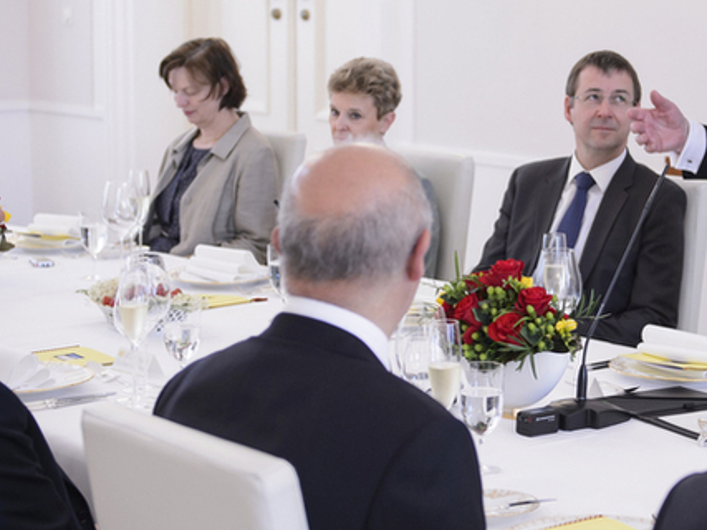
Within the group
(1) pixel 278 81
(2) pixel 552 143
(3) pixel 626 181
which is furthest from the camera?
(1) pixel 278 81

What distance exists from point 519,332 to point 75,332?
1.16 metres

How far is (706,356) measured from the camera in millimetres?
2664

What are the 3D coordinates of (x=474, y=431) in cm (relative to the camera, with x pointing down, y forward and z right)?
(23, 205, 17)

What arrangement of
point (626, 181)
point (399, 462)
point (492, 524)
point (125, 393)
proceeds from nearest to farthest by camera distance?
point (399, 462)
point (492, 524)
point (125, 393)
point (626, 181)

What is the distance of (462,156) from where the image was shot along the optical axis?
13.0 feet

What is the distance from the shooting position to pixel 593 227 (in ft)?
11.4

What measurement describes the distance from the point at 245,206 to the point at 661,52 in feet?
5.25

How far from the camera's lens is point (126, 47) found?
696 centimetres

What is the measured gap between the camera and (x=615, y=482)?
2019 mm

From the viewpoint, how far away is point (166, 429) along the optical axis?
1.48 metres

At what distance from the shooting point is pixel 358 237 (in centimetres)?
158

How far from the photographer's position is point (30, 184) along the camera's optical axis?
7689 millimetres

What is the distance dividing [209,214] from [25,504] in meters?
2.53

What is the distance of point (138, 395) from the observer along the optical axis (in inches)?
98.3

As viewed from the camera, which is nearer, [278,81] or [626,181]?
[626,181]

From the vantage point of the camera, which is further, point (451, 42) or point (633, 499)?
point (451, 42)

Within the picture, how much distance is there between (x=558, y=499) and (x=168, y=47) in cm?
532

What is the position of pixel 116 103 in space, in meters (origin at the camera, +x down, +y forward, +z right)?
(-0.78, 7.08, -1.13)

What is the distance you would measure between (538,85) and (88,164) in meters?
2.82

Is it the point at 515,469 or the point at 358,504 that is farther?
the point at 515,469

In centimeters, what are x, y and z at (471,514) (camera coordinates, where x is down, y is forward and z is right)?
(24, 142, 11)

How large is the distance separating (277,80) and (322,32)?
337mm
